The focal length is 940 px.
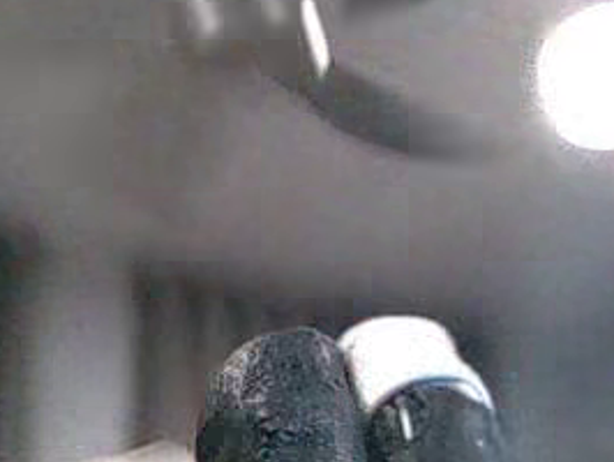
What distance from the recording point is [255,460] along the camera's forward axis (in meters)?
0.070

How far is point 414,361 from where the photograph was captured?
3.36 inches

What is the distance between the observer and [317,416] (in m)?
0.075

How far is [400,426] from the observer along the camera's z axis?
0.250 ft

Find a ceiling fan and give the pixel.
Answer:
(294, 12)

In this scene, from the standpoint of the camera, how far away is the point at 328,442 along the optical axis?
7.2cm
